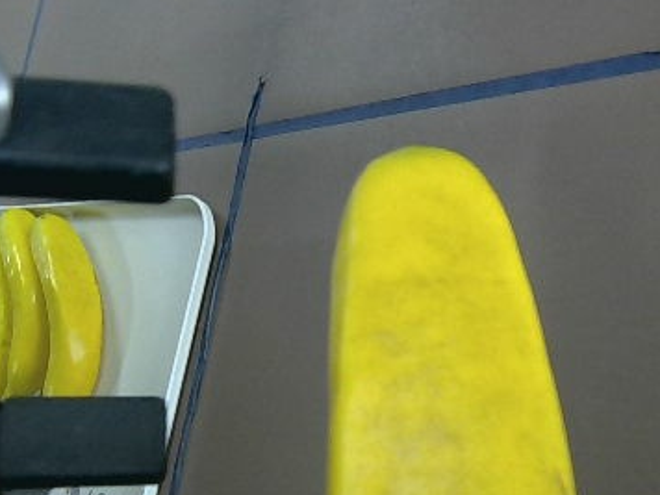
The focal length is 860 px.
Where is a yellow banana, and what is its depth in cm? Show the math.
Location: (60, 254)
Endpoints: (47, 306), (101, 301)
Span in pixels = √((101 - 47)² + (306 - 301)²) = 54 px
Real span ≈ 4.0 cm
Depth = focal length · real span / span in pixels = 860 · 4.0 / 54 = 63.7 cm
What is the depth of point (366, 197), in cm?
14.0
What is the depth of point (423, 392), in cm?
11.6
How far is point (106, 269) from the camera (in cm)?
68.1
